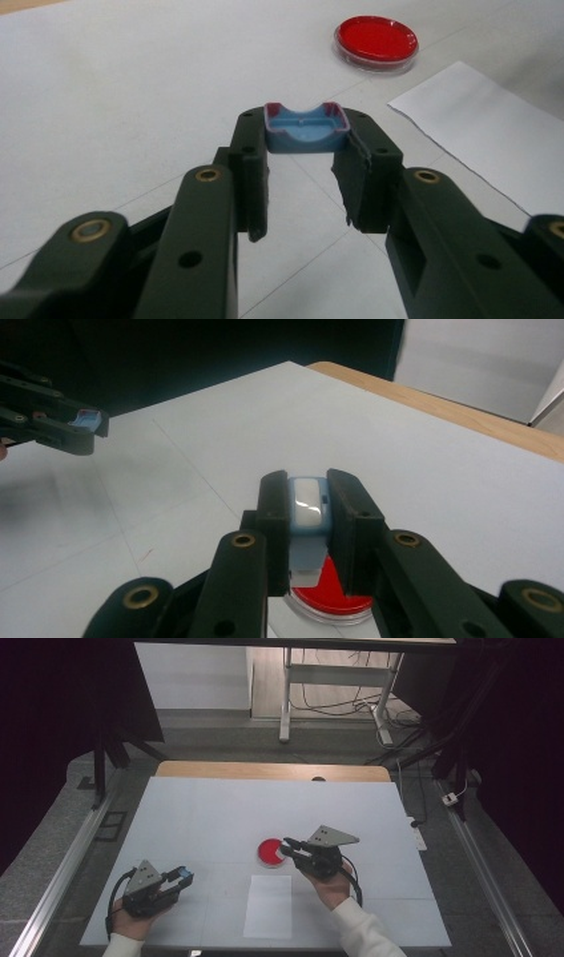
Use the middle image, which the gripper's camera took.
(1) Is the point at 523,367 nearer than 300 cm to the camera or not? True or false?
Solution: True
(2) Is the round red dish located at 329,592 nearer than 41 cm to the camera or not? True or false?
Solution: True
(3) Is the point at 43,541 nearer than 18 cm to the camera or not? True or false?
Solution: False
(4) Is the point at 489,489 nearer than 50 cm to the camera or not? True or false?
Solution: True
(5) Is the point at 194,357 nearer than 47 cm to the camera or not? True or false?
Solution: False
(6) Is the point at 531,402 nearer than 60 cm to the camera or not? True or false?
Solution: False
